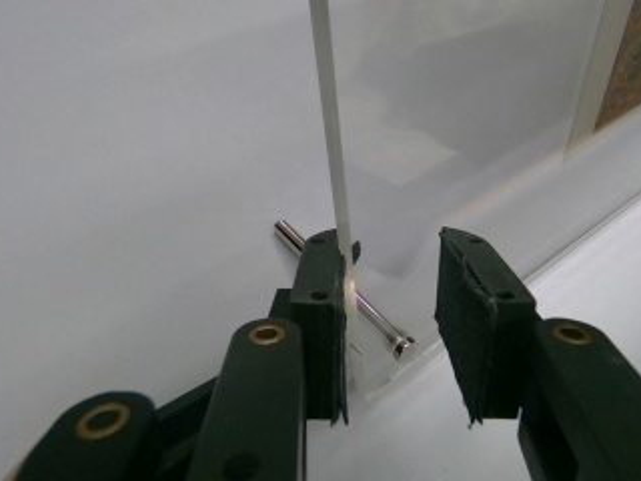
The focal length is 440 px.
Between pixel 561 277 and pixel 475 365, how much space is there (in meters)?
0.113

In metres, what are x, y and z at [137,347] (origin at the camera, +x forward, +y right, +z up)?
(0.139, -0.057, -0.034)

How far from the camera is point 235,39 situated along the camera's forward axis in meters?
0.229

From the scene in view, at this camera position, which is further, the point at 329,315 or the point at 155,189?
the point at 155,189

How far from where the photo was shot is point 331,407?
79 mm

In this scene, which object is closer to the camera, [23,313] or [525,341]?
[525,341]

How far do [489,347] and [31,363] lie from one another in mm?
132

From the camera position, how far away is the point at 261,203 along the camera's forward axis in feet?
0.568

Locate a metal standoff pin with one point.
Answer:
(363, 305)

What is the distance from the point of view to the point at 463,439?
0.131m

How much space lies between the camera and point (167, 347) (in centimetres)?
14.0

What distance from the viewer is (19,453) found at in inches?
4.81

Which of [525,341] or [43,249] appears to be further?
[43,249]

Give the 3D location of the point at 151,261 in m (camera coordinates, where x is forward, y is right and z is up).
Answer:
(0.156, -0.059, -0.007)

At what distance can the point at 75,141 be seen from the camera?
0.183 metres

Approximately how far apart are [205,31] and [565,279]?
0.694ft

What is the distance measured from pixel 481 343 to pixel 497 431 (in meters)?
0.075

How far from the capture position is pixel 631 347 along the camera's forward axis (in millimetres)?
155
